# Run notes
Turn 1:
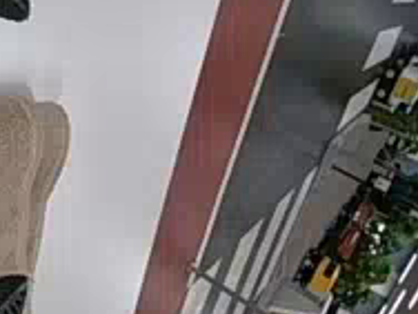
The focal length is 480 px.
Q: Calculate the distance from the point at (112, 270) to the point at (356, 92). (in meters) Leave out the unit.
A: 6.87
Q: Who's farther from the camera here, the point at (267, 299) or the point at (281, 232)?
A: point at (267, 299)
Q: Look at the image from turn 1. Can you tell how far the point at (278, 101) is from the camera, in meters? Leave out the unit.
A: 3.80
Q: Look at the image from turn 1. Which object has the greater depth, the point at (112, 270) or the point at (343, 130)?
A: point at (343, 130)
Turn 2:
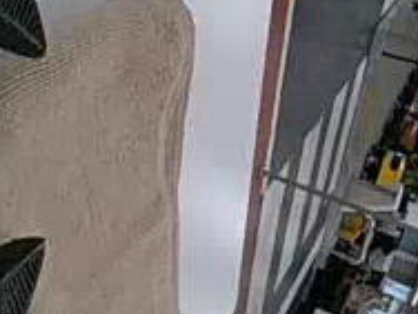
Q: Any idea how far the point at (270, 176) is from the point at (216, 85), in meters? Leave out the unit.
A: 3.19
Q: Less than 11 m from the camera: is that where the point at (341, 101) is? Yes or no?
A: yes
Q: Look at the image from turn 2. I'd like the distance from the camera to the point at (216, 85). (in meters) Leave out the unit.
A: 0.45
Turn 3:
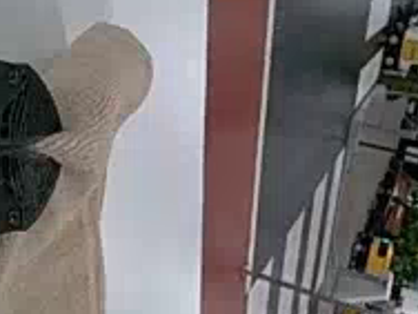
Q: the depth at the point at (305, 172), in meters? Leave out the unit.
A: 4.84
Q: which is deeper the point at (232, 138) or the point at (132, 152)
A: point at (232, 138)
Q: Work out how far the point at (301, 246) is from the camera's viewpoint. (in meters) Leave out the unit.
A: 5.40
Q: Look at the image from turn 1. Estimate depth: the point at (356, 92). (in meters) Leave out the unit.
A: 6.96
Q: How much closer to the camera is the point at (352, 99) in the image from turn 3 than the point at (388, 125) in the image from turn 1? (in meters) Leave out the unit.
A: 1.91
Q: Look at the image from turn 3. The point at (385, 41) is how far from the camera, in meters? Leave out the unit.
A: 8.29
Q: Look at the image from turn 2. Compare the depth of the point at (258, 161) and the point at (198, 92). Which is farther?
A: point at (258, 161)
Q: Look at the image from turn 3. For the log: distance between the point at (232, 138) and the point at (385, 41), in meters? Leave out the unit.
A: 6.46
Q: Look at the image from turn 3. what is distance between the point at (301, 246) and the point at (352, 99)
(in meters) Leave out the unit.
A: 2.30
